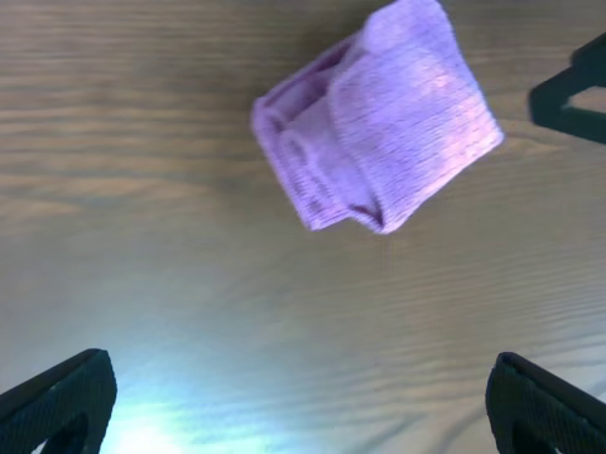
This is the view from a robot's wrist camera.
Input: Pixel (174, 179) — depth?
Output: Pixel (174, 179) sits about 276 millimeters away.
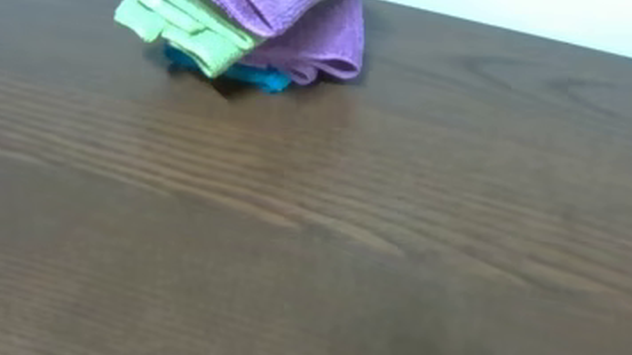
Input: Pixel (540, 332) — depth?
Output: Pixel (540, 332) sits about 281 millimeters away.
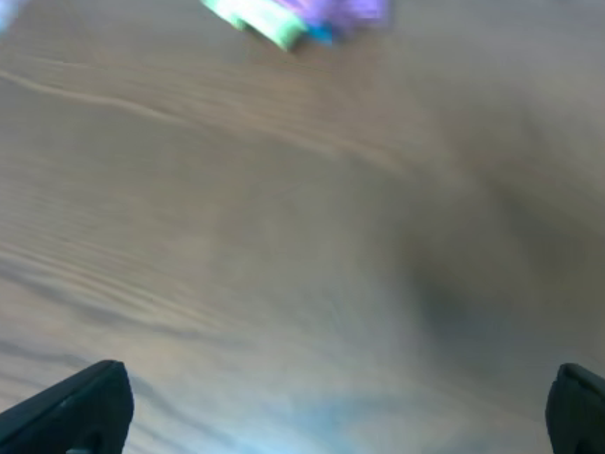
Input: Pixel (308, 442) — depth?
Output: Pixel (308, 442) sits about 323 millimeters away.
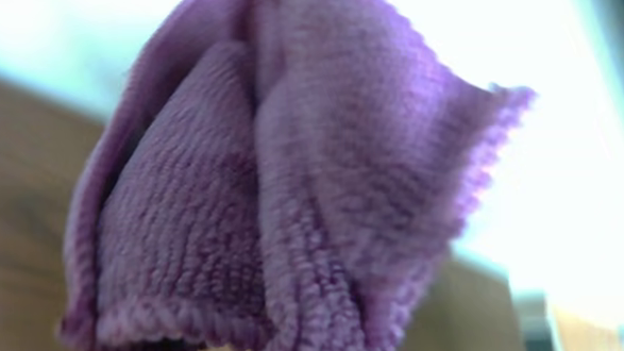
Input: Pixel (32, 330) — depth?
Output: Pixel (32, 330) sits about 257 millimeters away.
